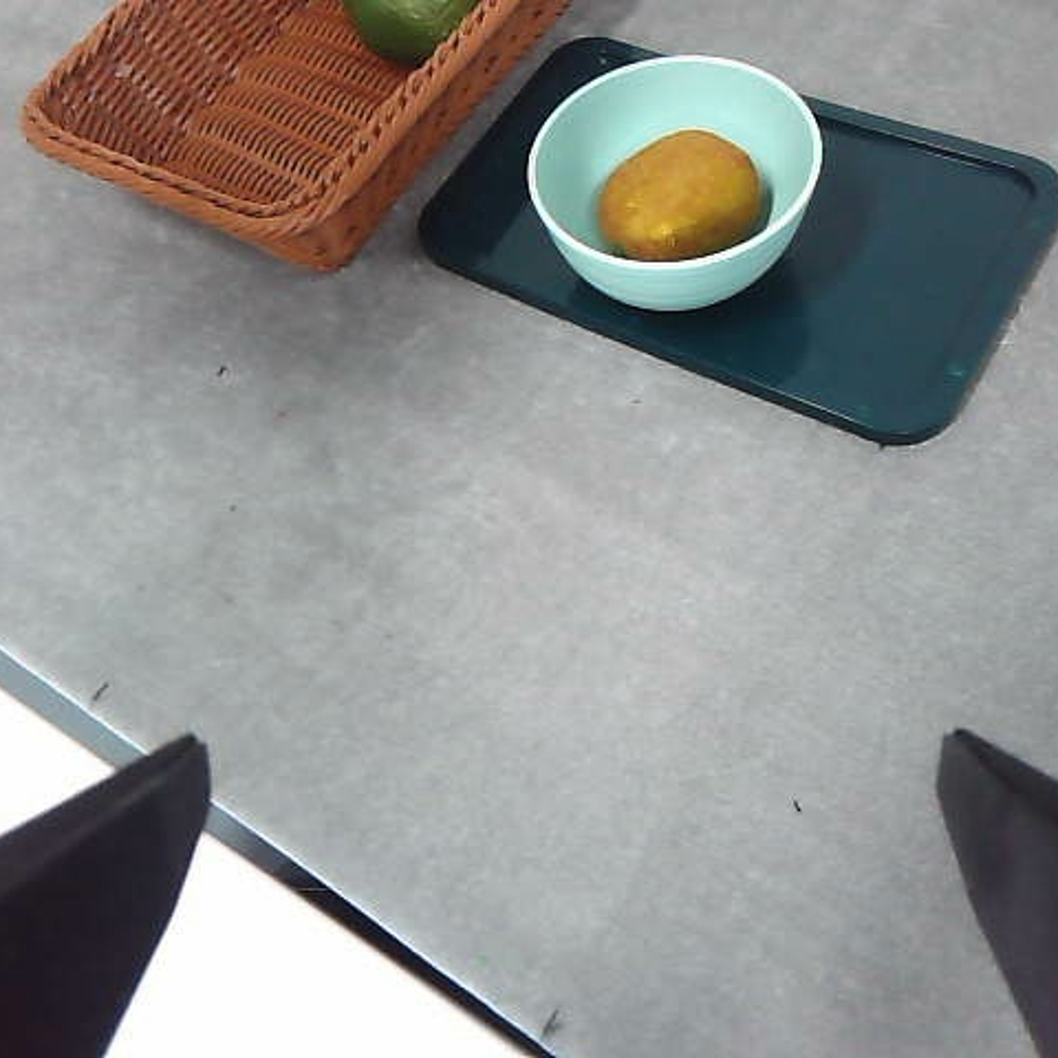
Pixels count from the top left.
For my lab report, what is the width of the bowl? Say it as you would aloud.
one hundred nineteen millimetres
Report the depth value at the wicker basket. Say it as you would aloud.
five hundred twenty-five millimetres
